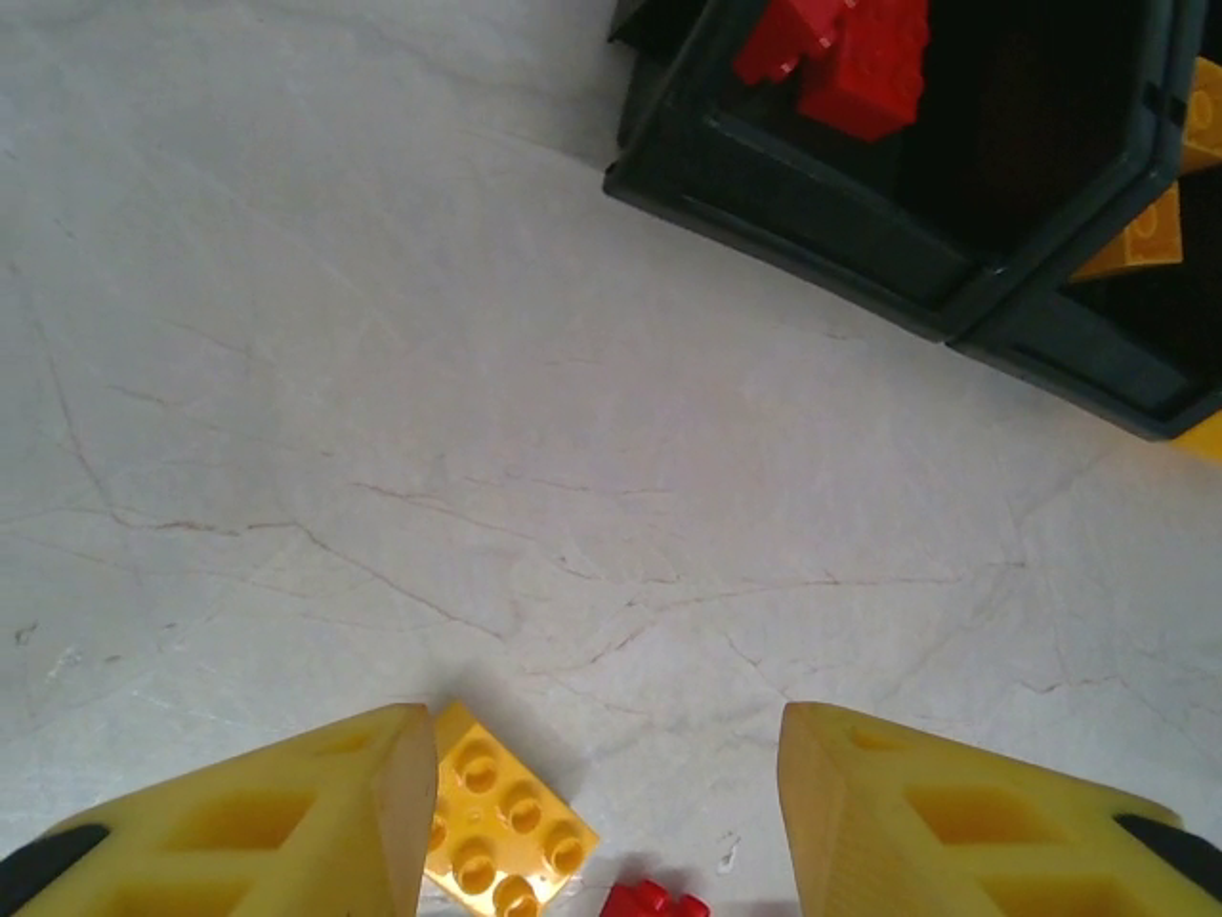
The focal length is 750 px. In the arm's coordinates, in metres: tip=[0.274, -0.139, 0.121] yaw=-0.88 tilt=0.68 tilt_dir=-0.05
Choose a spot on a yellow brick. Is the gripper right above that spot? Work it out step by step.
Yellow brick: at (501, 833)
Where the gripper would land: (401, 614)
Error right in the picture ≈ 0.018 m
Error up in the picture ≈ -0.050 m
Picture right, in the arm's axes = (cos(yaw), sin(yaw)) = (cos(-0.88), sin(-0.88)) = (0.637, -0.771)
Picture up, in the arm's axes = (-sin(yaw), cos(yaw)) = (0.771, 0.637)
Move = error right × picture right + error up × picture up = 0.018 × (0.637, -0.771) + (-0.050) × (0.771, 0.637) = (-0.027, -0.046) m
Target = tip + move = (0.274, -0.139) + (-0.027, -0.046) = (0.247, -0.185) m
Distance to move = √((-0.027)² + (-0.046)²) = 0.053 m
Lined up (within 0.02 m)? 0.053 ≥ 0.02, so no
